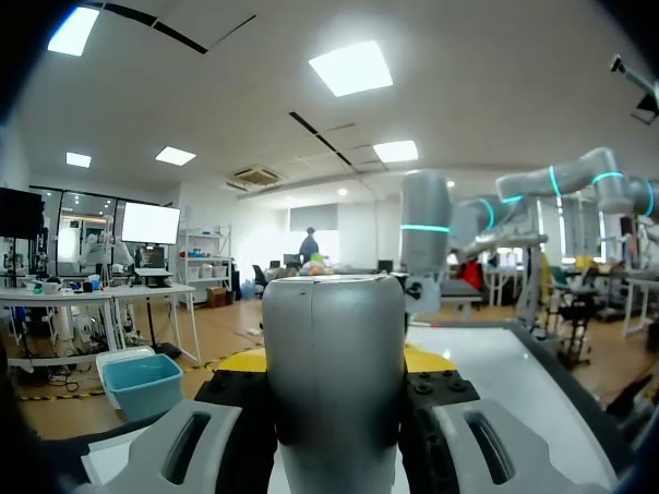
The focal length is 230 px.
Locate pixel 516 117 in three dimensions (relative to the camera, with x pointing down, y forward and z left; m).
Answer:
(-1.573, 1.729, -2.186)

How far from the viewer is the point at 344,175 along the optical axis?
170.06 inches

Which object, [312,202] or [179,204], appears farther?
[312,202]

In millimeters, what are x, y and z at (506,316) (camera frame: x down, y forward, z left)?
(1094, 2723, -2768)

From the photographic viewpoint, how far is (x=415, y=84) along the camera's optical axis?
1726 mm

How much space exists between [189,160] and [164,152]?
1.885 ft

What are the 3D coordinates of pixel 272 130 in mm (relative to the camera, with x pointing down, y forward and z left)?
(-1504, 2653, 752)

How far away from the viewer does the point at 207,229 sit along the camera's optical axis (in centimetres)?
455.6

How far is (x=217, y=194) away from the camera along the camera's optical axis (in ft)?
15.640

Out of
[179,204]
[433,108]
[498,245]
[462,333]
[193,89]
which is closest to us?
[462,333]

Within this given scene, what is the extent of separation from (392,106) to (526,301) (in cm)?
249.2

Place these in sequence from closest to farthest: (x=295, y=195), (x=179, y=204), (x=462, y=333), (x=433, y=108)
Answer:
(x=462, y=333) < (x=433, y=108) < (x=179, y=204) < (x=295, y=195)

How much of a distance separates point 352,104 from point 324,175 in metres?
2.244

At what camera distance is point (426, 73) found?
1536 millimetres

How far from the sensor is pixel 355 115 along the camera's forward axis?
7.764 feet

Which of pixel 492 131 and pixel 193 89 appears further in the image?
pixel 492 131

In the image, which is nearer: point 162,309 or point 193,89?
point 193,89

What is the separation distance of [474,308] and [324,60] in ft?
14.294

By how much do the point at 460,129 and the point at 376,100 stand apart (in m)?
1.223

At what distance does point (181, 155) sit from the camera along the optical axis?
2911 mm

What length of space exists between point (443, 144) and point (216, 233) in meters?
4.639

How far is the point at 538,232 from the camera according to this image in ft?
4.701

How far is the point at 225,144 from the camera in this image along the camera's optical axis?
2.875 meters
